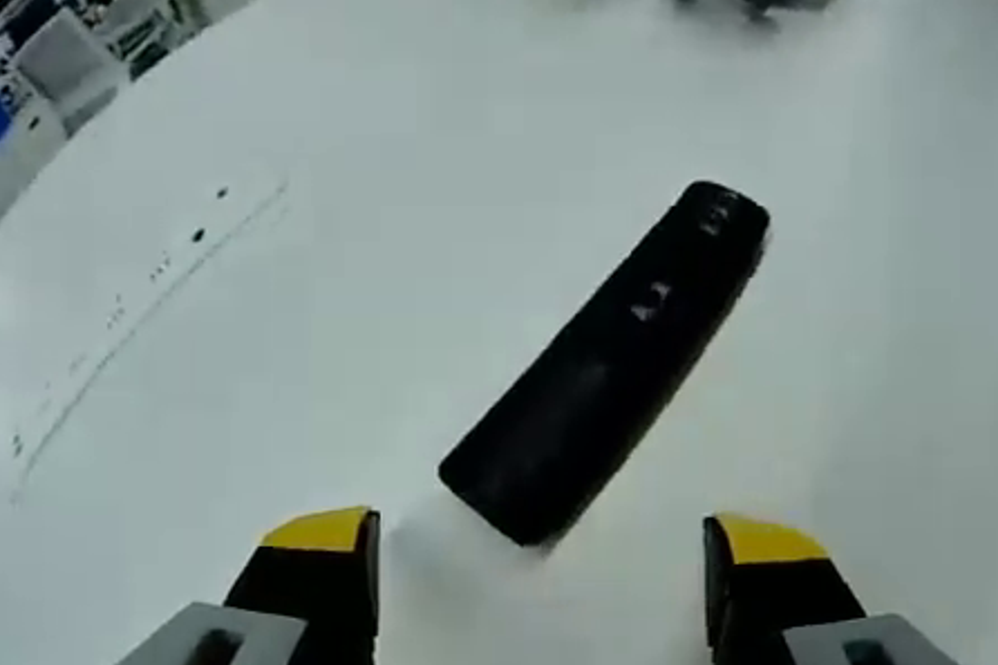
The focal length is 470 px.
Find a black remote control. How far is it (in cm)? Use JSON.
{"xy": [571, 419], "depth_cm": 13.8}
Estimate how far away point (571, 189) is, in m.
0.22
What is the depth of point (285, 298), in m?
0.20
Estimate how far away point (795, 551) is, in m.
0.08
